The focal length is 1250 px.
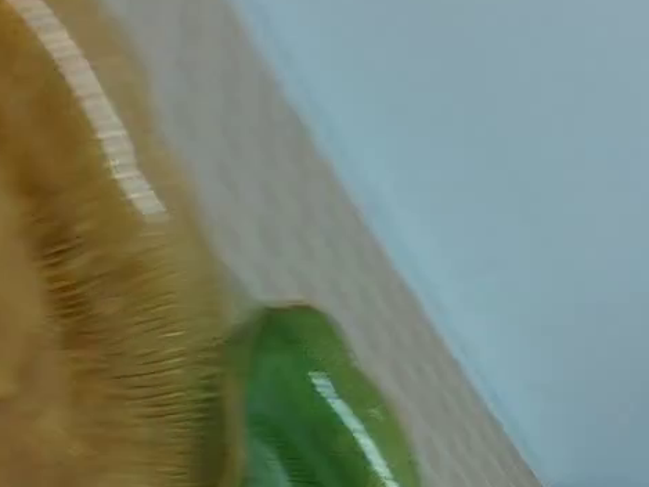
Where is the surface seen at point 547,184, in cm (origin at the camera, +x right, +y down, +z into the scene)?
(16.4, -4.3, 93.0)

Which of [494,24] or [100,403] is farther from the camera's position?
[494,24]

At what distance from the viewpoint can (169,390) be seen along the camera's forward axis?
44.4 cm

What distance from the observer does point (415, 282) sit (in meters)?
0.957

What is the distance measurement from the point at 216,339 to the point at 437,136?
461 mm

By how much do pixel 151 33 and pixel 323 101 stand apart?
290 millimetres

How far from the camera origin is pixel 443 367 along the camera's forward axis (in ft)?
3.111

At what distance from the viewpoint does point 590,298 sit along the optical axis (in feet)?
3.311

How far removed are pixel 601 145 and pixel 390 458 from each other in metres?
0.403

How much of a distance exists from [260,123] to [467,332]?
38.4cm

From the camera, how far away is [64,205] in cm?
44.2

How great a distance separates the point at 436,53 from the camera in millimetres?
854

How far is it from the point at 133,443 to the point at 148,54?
22.9cm

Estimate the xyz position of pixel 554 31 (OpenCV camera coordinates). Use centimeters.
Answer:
(15.2, -14.0, 84.3)

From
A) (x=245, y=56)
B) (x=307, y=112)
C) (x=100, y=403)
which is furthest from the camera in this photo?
(x=307, y=112)

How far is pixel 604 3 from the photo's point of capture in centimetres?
82.8

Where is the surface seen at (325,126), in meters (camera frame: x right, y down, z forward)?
(0.001, -0.080, 0.862)

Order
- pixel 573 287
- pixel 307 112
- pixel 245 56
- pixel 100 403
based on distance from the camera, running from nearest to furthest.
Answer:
1. pixel 100 403
2. pixel 245 56
3. pixel 307 112
4. pixel 573 287

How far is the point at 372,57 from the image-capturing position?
855 mm

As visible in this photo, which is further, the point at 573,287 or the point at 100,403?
the point at 573,287

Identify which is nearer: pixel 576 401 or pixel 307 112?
pixel 307 112

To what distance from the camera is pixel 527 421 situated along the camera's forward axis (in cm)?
111.7

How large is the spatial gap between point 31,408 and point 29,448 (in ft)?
0.050
